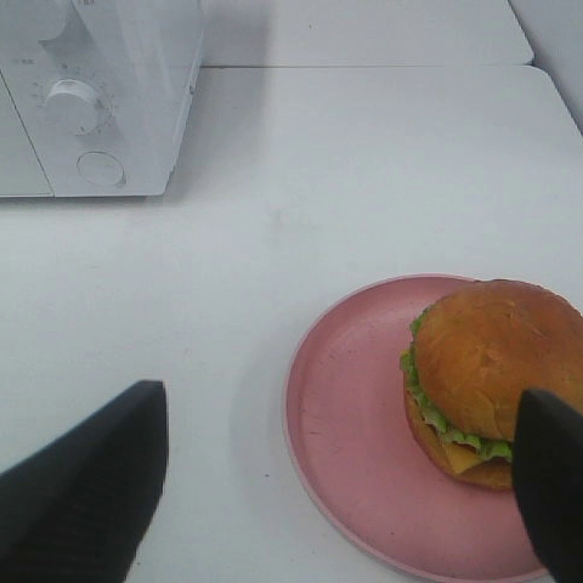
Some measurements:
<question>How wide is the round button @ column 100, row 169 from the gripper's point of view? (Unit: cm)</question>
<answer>3.6</answer>
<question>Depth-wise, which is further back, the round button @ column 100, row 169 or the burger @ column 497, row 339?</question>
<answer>round button</answer>
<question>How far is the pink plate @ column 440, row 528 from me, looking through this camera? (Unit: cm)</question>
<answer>34.3</answer>
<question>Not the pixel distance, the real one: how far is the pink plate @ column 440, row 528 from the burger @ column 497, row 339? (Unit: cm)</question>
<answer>11.5</answer>
